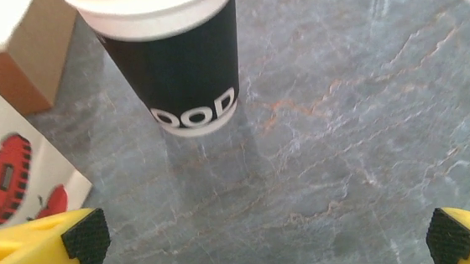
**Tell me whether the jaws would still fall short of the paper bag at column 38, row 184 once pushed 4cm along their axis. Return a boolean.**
true

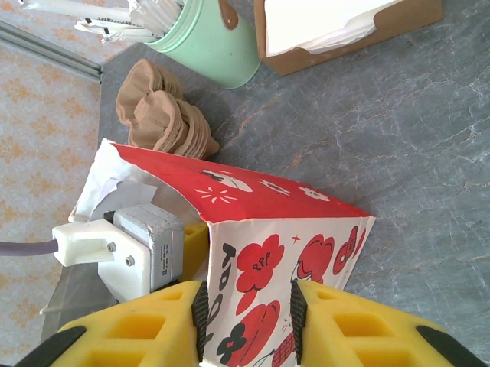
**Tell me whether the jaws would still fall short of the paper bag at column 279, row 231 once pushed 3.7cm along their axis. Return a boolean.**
true

